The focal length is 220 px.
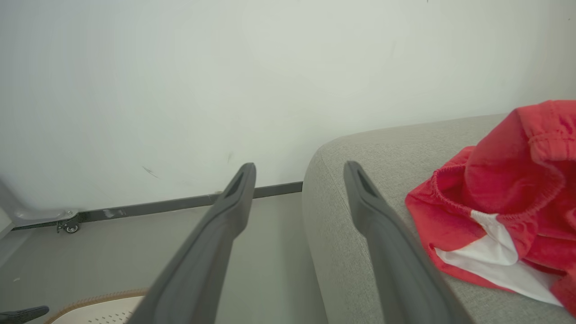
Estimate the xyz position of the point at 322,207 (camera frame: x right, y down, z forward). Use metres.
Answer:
(0.061, 0.052, 0.399)

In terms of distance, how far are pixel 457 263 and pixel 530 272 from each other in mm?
59

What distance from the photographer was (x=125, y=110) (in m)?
0.653

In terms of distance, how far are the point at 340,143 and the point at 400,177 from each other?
0.164 m

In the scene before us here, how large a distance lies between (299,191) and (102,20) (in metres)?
0.775

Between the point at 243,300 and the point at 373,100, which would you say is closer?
the point at 243,300

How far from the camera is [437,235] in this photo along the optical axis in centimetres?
22.5

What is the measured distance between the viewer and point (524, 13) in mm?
613

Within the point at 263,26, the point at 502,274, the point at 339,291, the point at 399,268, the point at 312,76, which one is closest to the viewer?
the point at 399,268

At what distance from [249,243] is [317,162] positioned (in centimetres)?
40.6

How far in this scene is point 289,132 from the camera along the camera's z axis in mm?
760

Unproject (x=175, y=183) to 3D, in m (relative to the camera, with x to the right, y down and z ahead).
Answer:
(-0.416, 0.018, 0.819)

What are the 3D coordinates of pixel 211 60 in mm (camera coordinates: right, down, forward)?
(-210, -324, 607)

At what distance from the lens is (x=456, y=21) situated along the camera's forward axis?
2.010 ft

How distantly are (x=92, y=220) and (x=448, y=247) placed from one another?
1117 mm

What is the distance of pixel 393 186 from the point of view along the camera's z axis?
32.2 cm

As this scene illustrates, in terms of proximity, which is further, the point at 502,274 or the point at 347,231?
the point at 347,231

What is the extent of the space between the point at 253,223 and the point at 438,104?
2.520 feet

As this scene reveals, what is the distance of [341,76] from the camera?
67.4 cm

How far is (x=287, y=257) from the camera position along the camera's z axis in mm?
682

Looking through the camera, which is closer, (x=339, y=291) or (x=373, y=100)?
(x=339, y=291)

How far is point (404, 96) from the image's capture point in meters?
0.734

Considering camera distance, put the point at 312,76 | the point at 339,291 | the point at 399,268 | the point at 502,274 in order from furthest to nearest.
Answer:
the point at 312,76, the point at 339,291, the point at 502,274, the point at 399,268
